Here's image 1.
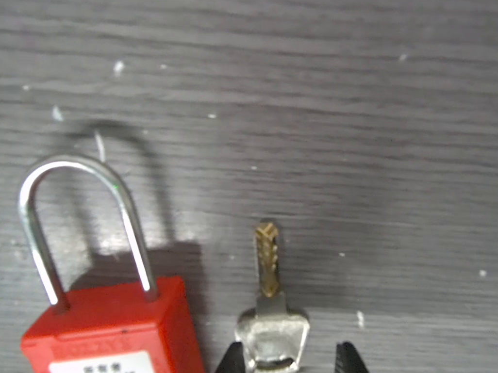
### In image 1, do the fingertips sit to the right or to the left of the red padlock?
right

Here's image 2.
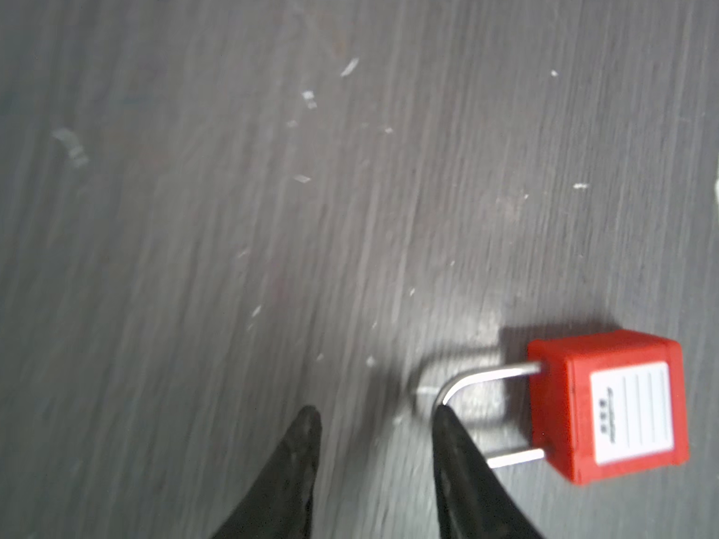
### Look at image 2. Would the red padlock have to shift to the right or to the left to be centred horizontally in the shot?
left

